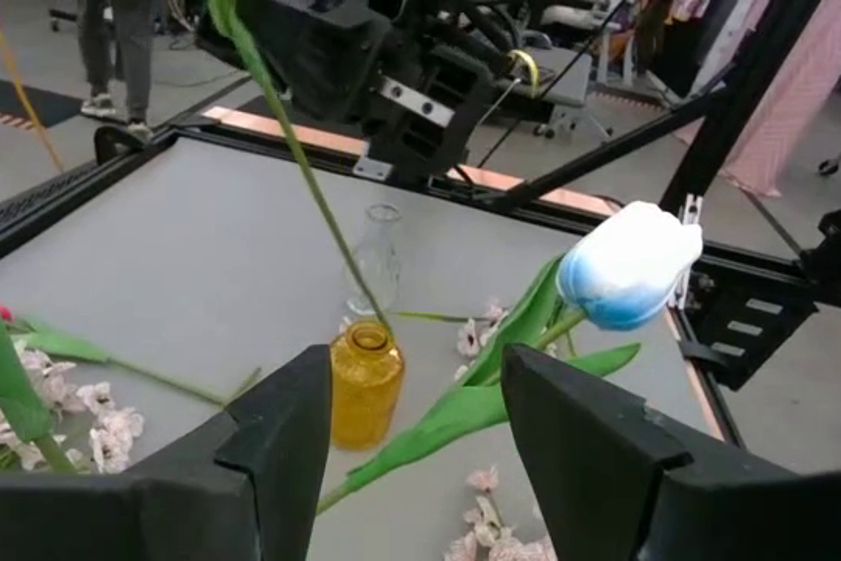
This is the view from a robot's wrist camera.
Pulling the white tulip at pixel x=631, y=267 to centre it in the picture: is the trailing edge its left or right side? Format: JSON
Answer: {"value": "right"}
If the robot was trying to centre the white tulip at pixel x=631, y=267, did its aim overshoot to the left? Format: JSON
Answer: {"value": "yes"}
